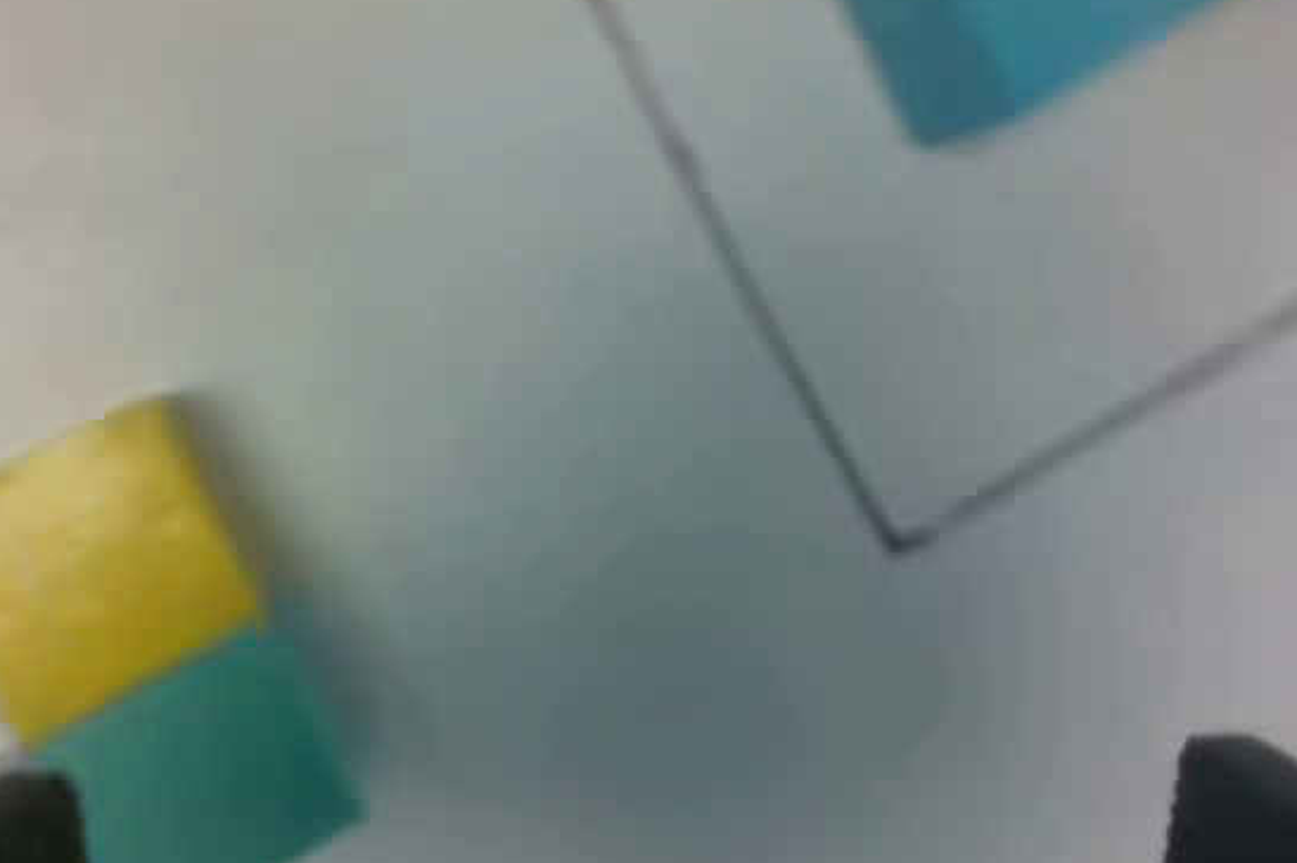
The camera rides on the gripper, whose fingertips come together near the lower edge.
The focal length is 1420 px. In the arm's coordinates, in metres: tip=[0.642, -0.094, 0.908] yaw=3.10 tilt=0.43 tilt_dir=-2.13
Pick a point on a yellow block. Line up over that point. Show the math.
Yellow block: pixel (81, 560)
Spot straight below the gripper: (399, 618)
Gap right in the image ≈ -0.054 m
Gap up in the image ≈ 0.015 m
Image right, in the arm's axes = (cos(yaw), sin(yaw)) = (cos(3.10), sin(3.10)) = (-0.999, 0.042)
Image up, in the arm's axes = (-sin(yaw), cos(yaw)) = (-0.042, -0.999)
Move = gap right × image right + gap up × image up = -0.054 × (-0.999, 0.042) + 0.015 × (-0.042, -0.999) = (0.053, -0.017) m
New position = tip + move = (0.642, -0.094) + (0.053, -0.017) = (0.695, -0.111) m
Distance to move = √(0.053² + (-0.017)²) = 0.056 m
Lined up before the move (within 0.02 m)? 0.056 ≥ 0.02, so no
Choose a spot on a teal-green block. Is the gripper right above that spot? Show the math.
Teal-green block: pixel (207, 800)
Spot straight below the gripper: (399, 618)
Gap right in the image ≈ -0.035 m
Gap up in the image ≈ -0.022 m
Image right, in the arm's axes = (cos(yaw), sin(yaw)) = (cos(3.10), sin(3.10)) = (-0.999, 0.042)
Image up, in the arm's axes = (-sin(yaw), cos(yaw)) = (-0.042, -0.999)
Move = gap right × image right + gap up × image up = -0.035 × (-0.999, 0.042) + (-0.022) × (-0.042, -0.999) = (0.036, 0.021) m
New position = tip + move = (0.642, -0.094) + (0.036, 0.021) = (0.678, -0.073) m
Distance to move = √(0.036² + 0.021²) = 0.042 m
Lined up (within 0.02 m)? 0.042 ≥ 0.02, so no
